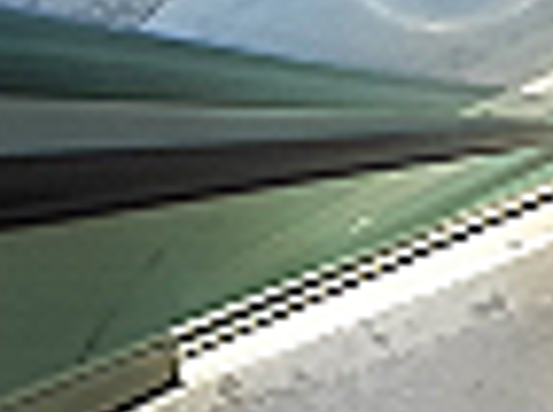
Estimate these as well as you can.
### How far apart, point to point, are the surface at (494, 275) and the surface at (541, 307)?
A) 75 millimetres B) 158 millimetres C) 329 millimetres
A

### Camera-to-surface at (494, 275) range?
A) 2012 millimetres B) 977 millimetres C) 475 millimetres
B

### If you measured from the camera, would the surface at (541, 307) or the surface at (362, 353) be closer?
A) the surface at (362, 353) B) the surface at (541, 307)
B

### Give me the depth of the surface at (486, 377).
A) 1877 millimetres B) 531 millimetres C) 999 millimetres D) 3528 millimetres
C

### Estimate depth: the surface at (471, 338).
A) 1005 millimetres B) 1618 millimetres
A

